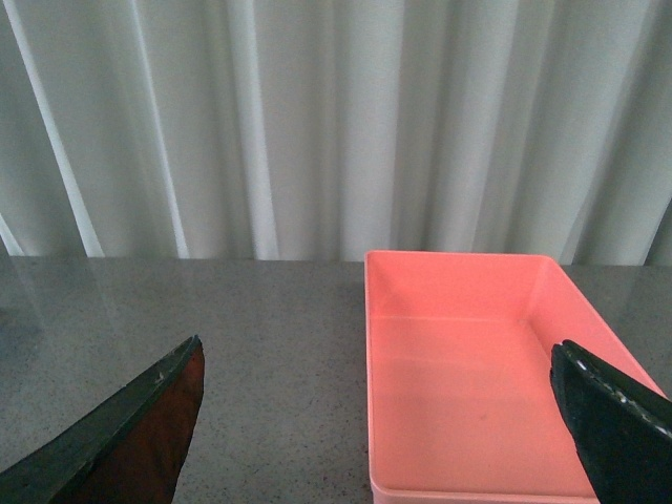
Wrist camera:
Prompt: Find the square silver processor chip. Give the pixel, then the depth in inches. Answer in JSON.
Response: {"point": null, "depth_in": null}

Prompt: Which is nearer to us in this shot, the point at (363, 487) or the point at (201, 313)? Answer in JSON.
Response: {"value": "point at (363, 487)"}

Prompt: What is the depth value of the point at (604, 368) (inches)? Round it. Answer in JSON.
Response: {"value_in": 3}

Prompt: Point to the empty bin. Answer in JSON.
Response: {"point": [473, 368]}

